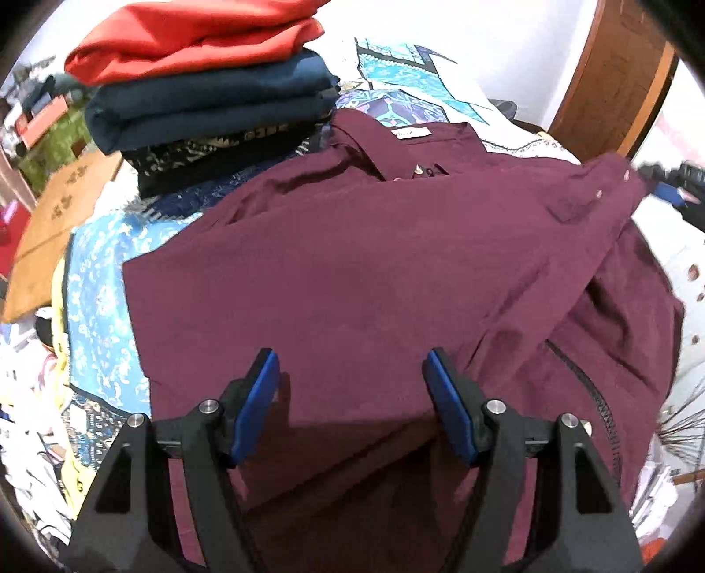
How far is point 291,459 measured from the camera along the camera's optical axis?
0.113m

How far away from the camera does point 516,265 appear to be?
0.525 ft

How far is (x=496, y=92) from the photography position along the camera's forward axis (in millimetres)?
1327

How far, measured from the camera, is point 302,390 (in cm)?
13.3

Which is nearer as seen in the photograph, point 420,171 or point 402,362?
point 402,362

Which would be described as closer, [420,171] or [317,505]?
[317,505]

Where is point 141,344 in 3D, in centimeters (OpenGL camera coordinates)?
(-16.2, -4.6, -15.7)

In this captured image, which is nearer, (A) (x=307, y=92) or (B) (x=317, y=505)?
(B) (x=317, y=505)

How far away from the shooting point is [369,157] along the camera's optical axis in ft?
0.718

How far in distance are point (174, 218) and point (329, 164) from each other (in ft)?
0.552

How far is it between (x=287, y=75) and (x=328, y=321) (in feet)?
0.653

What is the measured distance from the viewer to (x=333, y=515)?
10.3 cm

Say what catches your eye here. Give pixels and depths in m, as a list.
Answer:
- maroon shirt (353, 273): 0.166 m

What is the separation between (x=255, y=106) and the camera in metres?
0.188

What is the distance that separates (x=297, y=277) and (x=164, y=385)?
0.123m

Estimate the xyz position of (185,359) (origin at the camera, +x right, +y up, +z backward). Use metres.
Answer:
(-0.112, -0.050, -0.151)

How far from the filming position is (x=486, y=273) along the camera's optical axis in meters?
0.158

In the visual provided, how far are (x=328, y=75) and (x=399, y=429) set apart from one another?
26.8 centimetres
